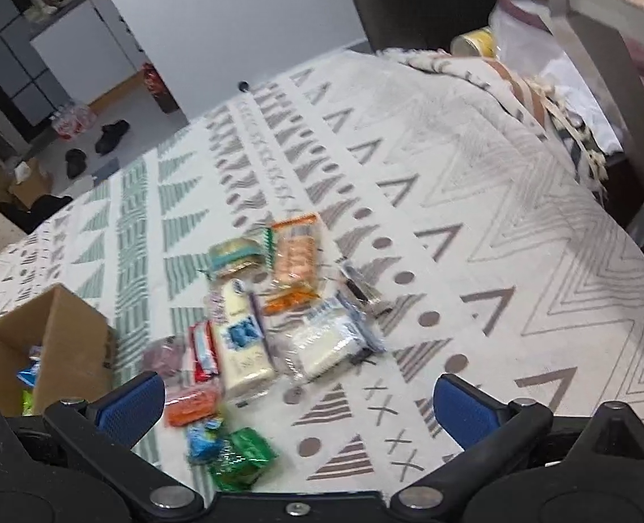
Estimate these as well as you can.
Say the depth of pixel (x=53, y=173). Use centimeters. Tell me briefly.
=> The range from the camera to pixel (x=53, y=173) is 209.2 cm.
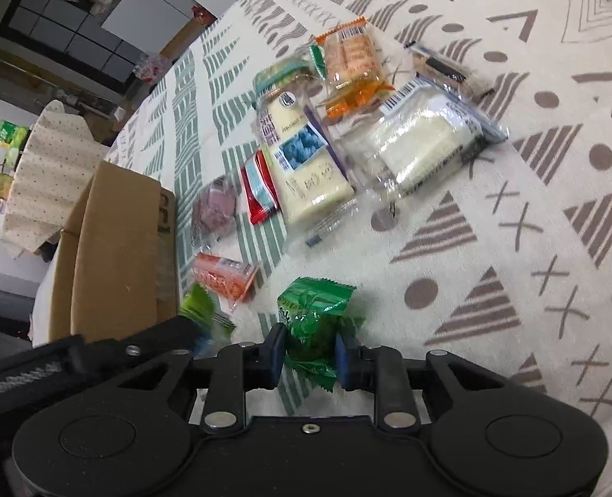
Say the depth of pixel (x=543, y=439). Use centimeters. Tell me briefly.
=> The range from the camera to pixel (x=543, y=439) is 3.8 cm.
